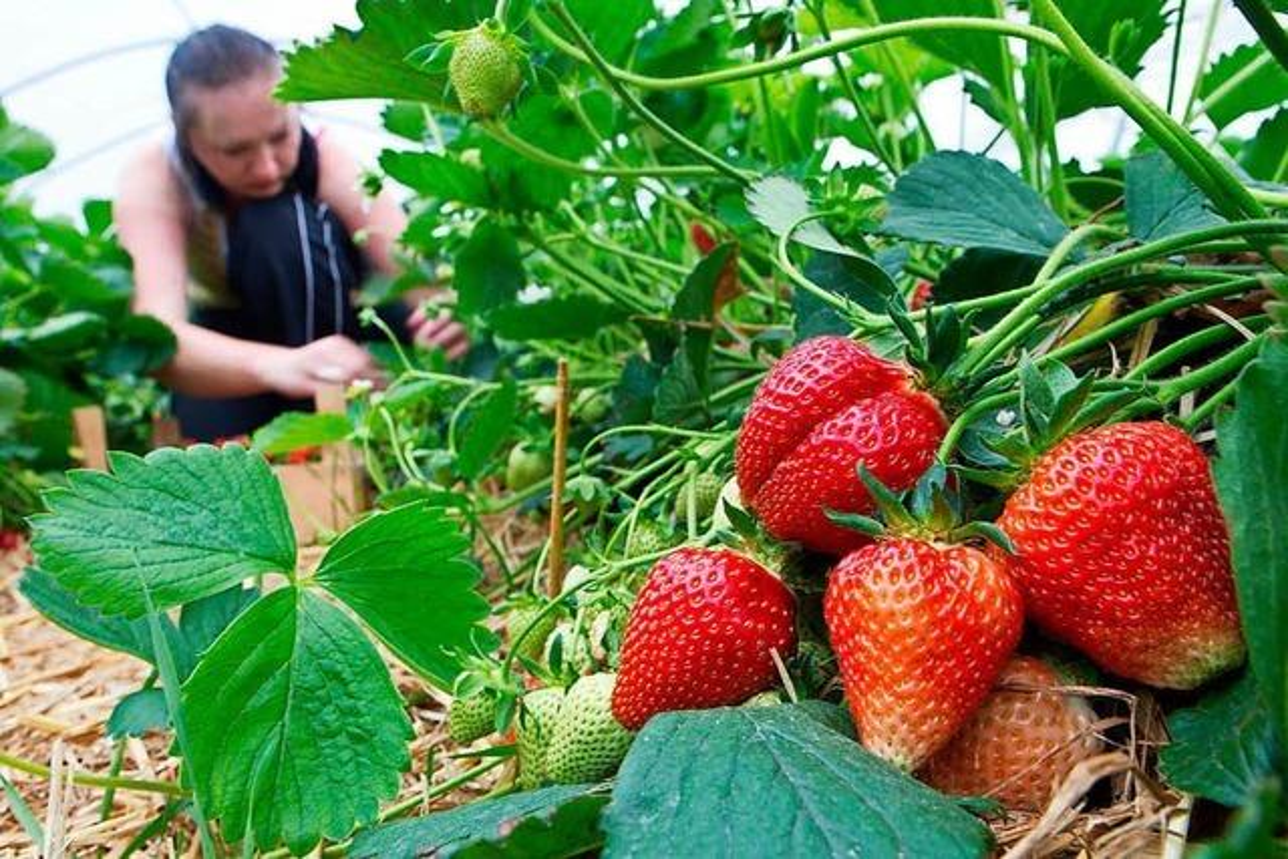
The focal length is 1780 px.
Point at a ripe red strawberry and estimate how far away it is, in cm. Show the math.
Position in the image: (1130, 554)
Endpoints: (1069, 437), (1196, 684)
Size in the image = √((1196 − 1069)² + (684 − 437)²) = 278 px
True size ≈ 4.9 cm
Distance = focal length × true size ÷ size in the image = 1780 × 4.9 ÷ 278 = 31.4 cm
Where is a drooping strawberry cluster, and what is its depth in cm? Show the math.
Position in the image: (934, 586)
Endpoints: (651, 574), (1230, 586)
Size in the image = √((1230 − 651)² + (586 − 574)²) = 579 px
True size ≈ 10.4 cm
Distance = focal length × true size ÷ size in the image = 1780 × 10.4 ÷ 579 = 32.0 cm
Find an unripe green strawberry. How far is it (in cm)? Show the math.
Position in the image: (586, 735)
Endpoints: (574, 783), (602, 674)
Size in the image = √((602 − 574)² + (783 − 674)²) = 113 px
True size ≈ 2.2 cm
Distance = focal length × true size ÷ size in the image = 1780 × 2.2 ÷ 113 = 34.7 cm
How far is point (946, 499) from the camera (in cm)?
32.1
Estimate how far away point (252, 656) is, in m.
0.351
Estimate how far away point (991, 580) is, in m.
0.314
